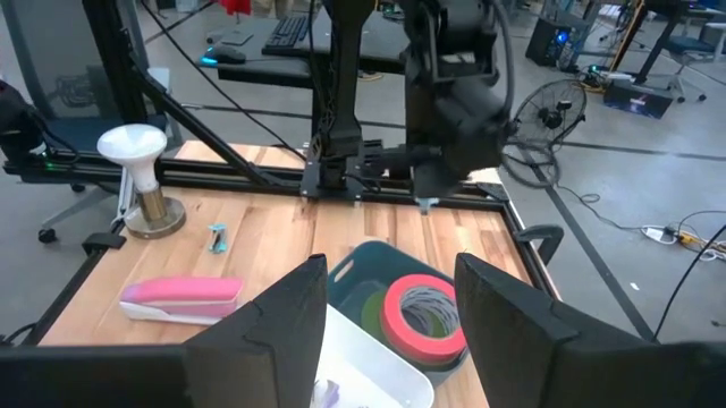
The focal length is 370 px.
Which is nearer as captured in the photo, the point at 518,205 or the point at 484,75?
the point at 484,75

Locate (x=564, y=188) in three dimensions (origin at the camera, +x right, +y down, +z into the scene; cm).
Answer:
(140.6, -12.2, 250.4)

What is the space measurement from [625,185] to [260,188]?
9.288ft

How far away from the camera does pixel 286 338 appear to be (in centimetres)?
6.3

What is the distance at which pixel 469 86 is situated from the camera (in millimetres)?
344

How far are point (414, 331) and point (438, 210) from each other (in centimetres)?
36.9

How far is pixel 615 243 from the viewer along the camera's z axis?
2.105 m

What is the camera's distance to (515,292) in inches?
3.04

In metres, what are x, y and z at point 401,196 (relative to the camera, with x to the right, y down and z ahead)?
(0.087, -0.021, 0.774)

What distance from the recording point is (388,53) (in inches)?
44.47

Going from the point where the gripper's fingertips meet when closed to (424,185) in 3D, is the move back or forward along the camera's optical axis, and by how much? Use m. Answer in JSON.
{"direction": "forward", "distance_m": 0.316}

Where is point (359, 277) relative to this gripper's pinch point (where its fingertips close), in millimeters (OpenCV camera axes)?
(-12, 93, 471)

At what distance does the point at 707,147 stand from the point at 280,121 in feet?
12.298

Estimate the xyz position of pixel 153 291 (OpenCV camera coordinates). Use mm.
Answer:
(-273, 113, 483)

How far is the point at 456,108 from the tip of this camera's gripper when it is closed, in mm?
274

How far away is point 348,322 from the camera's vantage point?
0.448 meters

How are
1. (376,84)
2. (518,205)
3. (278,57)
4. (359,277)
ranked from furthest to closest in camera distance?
(376,84) > (518,205) > (278,57) > (359,277)

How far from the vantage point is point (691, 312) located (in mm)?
1769

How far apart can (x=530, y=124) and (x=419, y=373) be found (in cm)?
264.1

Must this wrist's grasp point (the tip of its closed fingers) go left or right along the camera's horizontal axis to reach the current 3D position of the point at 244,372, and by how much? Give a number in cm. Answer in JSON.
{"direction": "left", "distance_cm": 2.5}

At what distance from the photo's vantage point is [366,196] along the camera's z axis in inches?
30.16

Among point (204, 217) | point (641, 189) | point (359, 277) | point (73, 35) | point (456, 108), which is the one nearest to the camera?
point (456, 108)

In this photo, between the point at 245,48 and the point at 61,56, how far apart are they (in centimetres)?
93.3

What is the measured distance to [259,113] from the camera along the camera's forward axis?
2.949 m

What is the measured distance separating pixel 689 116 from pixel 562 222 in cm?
294.8

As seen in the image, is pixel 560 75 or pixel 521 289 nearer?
pixel 521 289

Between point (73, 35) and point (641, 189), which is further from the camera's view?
point (641, 189)
